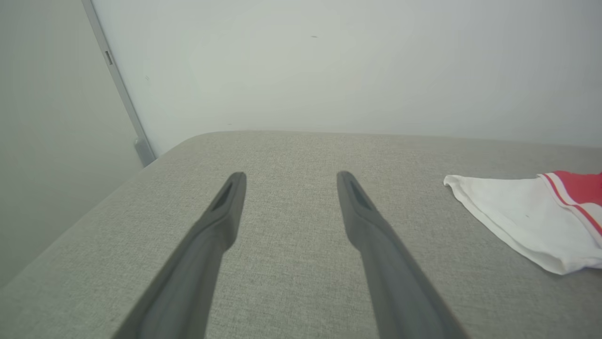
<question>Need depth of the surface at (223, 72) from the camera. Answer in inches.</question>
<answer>25.0 inches.</answer>
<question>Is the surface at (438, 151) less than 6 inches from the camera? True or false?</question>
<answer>False.</answer>
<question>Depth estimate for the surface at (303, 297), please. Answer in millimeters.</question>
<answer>185 millimeters.</answer>
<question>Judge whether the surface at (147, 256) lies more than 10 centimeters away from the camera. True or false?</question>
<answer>True.</answer>
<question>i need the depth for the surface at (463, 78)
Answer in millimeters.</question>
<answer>523 millimeters.</answer>
